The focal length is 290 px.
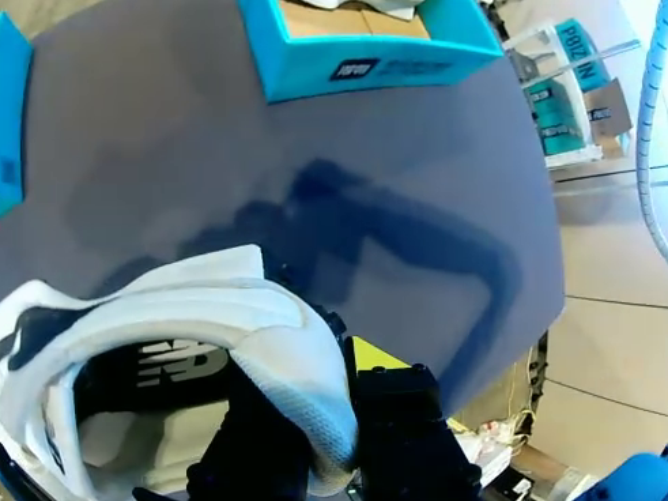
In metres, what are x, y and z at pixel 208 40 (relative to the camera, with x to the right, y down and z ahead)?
(-0.187, -0.306, 0.308)

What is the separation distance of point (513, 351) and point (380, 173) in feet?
1.727

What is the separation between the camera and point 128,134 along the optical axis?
0.933 ft

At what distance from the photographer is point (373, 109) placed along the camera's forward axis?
0.403 metres

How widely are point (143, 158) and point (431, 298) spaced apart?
479 millimetres

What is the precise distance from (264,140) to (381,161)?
0.174m

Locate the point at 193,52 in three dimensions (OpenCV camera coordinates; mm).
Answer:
(-204, -281, 304)

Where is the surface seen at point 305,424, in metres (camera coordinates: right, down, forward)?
(-0.007, 0.046, 0.065)

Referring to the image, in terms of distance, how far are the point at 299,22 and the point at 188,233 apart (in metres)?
0.363

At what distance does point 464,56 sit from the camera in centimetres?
32.3

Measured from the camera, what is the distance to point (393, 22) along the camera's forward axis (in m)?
0.407

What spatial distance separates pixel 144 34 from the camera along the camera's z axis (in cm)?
27.0

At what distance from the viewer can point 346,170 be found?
39.2 cm

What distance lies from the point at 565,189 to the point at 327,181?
6.591ft

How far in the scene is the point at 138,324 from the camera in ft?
0.246

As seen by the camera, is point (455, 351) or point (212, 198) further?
point (455, 351)

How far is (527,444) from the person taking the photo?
1.860 meters

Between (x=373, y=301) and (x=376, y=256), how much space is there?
6.6 cm

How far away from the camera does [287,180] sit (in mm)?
364

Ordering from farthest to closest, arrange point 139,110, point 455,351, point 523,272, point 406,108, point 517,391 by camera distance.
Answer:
point 517,391 → point 523,272 → point 455,351 → point 406,108 → point 139,110

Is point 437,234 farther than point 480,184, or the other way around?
point 480,184

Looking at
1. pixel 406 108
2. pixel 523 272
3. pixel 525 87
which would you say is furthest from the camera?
pixel 525 87

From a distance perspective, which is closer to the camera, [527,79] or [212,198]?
[212,198]
